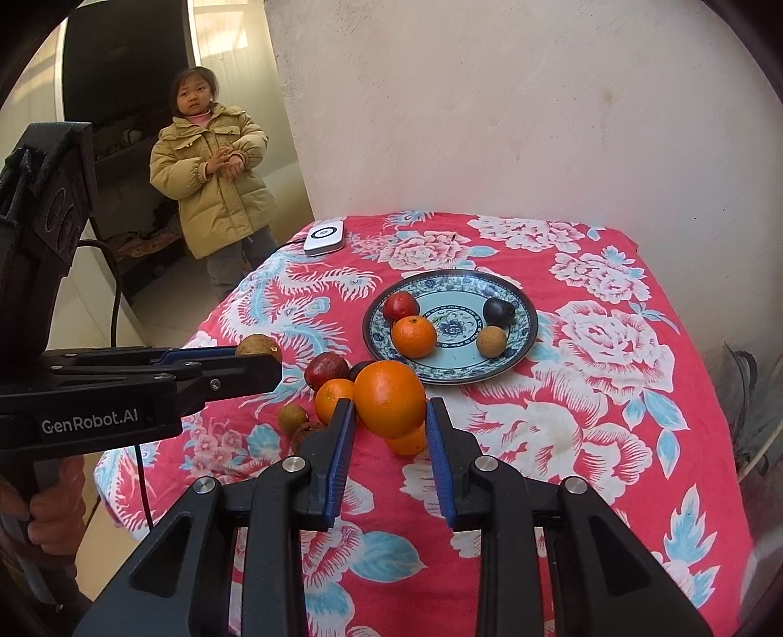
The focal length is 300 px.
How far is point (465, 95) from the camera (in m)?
0.327
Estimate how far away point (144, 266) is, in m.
2.050
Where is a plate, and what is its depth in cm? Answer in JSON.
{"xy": [524, 343], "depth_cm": 21.6}
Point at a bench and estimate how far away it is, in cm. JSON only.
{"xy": [612, 441], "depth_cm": 14.9}
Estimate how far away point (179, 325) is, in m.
1.424
